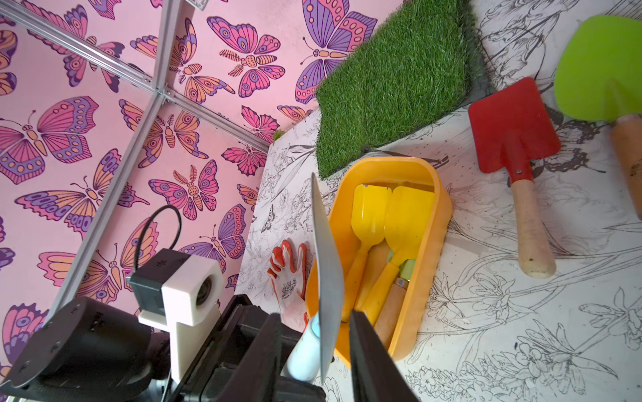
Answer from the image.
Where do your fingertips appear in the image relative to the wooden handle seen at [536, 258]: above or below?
In the image, the fingertips are below the wooden handle seen at [536, 258].
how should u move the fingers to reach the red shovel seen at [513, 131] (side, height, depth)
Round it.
Right by 9 inches, up by 1 inch and forward by 8 inches.
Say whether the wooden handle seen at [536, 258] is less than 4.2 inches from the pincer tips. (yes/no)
No.
